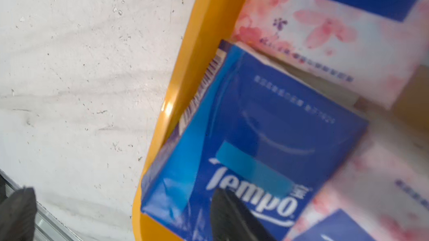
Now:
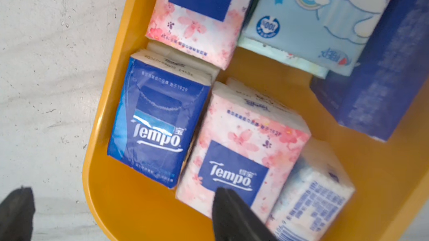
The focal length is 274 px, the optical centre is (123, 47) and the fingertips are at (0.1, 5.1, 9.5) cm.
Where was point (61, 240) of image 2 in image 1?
out of view
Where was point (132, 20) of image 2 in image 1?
[210, 8]
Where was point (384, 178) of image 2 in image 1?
out of view
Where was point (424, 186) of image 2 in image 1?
out of view
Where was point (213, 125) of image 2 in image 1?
[353, 188]
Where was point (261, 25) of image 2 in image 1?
out of view
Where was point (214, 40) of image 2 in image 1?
[374, 57]
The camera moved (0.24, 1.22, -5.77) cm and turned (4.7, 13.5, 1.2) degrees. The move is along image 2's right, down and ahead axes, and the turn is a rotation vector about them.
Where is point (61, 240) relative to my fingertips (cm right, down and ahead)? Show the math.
In image 1: out of view, so can't triangulate
Estimated depth ≈ 30.4 cm
Right of the camera ≈ -6.9 cm
Down from the camera ≈ 19.9 cm
Offset = (right, down, depth) - fingertips = (-6.9, 19.9, 30.4) - (0.1, 5.1, 9.5) = (-7.0, 14.8, 20.9) cm
Between the fingers? no
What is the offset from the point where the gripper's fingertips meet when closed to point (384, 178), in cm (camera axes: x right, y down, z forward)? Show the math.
In image 1: out of view, so can't triangulate
Estimated depth ≈ 14.0 cm
Right of the camera ≈ 13.4 cm
Down from the camera ≈ 6.2 cm
Offset = (right, down, depth) - fingertips = (13.4, 6.2, 14.0) - (0.1, 5.1, 9.5) = (13.3, 1.1, 4.5) cm
Between the fingers? no
